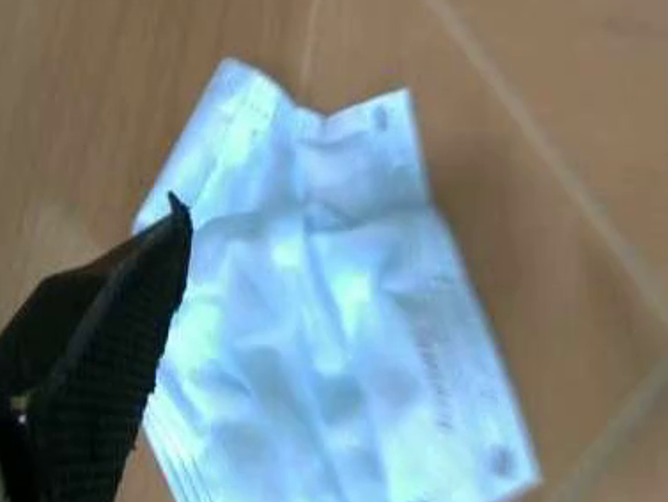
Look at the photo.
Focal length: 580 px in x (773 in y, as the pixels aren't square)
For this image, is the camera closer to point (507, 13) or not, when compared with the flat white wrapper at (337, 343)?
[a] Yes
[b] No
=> b
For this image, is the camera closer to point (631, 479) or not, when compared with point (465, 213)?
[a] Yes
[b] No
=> a
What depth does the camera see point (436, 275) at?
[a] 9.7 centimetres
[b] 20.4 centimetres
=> b
